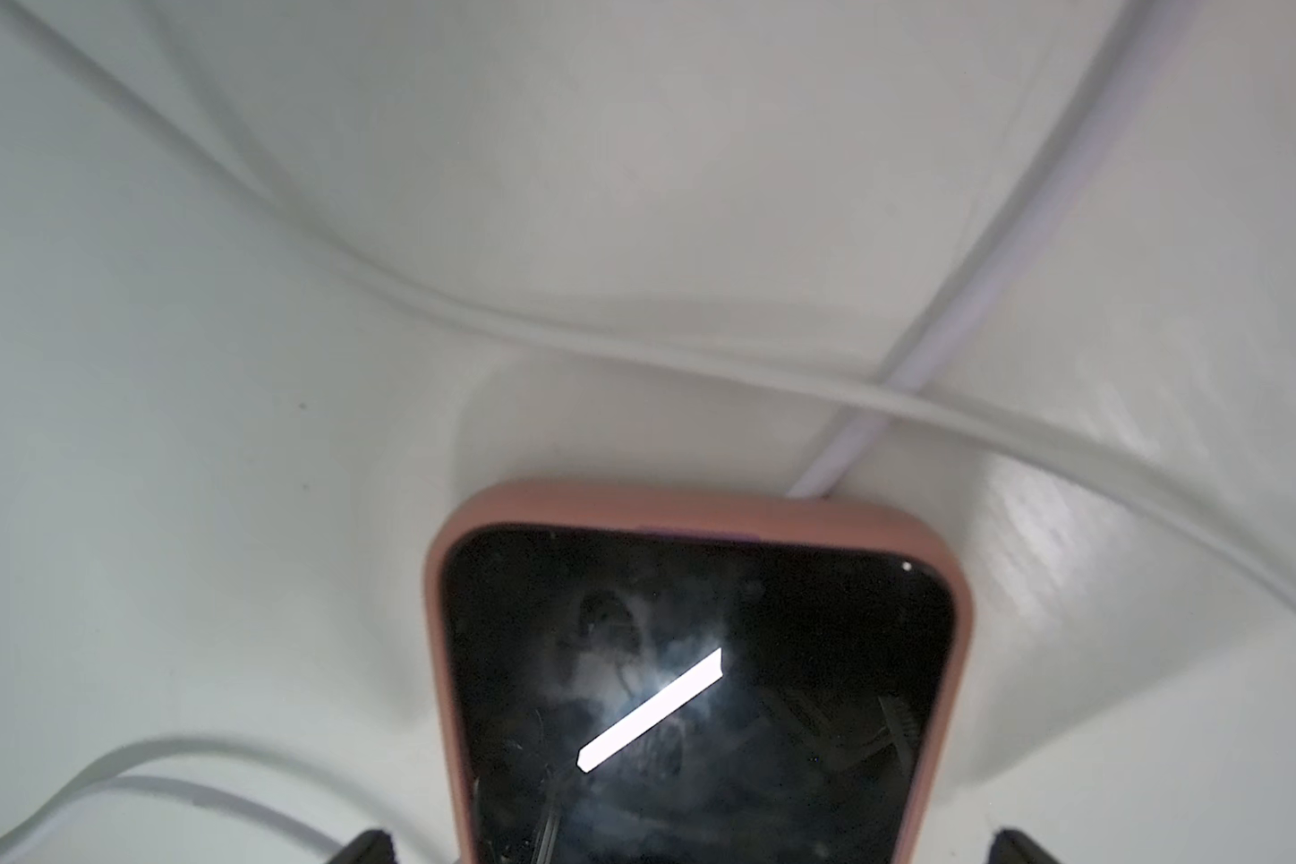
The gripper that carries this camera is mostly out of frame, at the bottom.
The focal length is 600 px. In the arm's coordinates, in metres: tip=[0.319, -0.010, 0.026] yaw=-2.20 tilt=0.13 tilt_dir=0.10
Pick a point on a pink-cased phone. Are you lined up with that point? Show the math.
Pink-cased phone: at (675, 512)
Where the gripper would land: (694, 833)
Error right in the picture ≈ -0.003 m
Error up in the picture ≈ 0.053 m
Picture right, in the arm's axes = (cos(yaw), sin(yaw)) = (cos(-2.20), sin(-2.20)) = (-0.589, -0.808)
Picture up, in the arm's axes = (-sin(yaw), cos(yaw)) = (0.808, -0.589)
Move = error right · picture right + error up · picture up = -0.003 · (-0.589, -0.808) + 0.053 · (0.808, -0.589) = (0.045, -0.029) m
Goal = tip + move = (0.319, -0.010) + (0.045, -0.029) = (0.364, -0.039) m
Length of the move = √(0.045² + (-0.029)²) = 0.054 m
Lined up (within 0.02 m)? 0.054 ≥ 0.02, so no
